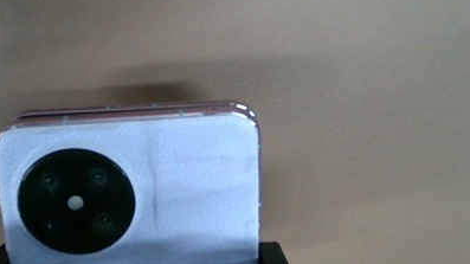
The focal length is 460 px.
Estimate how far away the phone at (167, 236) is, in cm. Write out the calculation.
Physical size ≈ 7.3 cm
Opposite edges: (6, 245), (259, 231)
Apparent size = sqrt((259 - 6)^2 + (245 - 231)^2) = 253 px
Depth = focal length * physical size / apparent size = 460 * 7.3 / 253 = 13.3 cm
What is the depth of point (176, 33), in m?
0.158
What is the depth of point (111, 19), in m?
0.155
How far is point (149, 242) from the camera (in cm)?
13.3
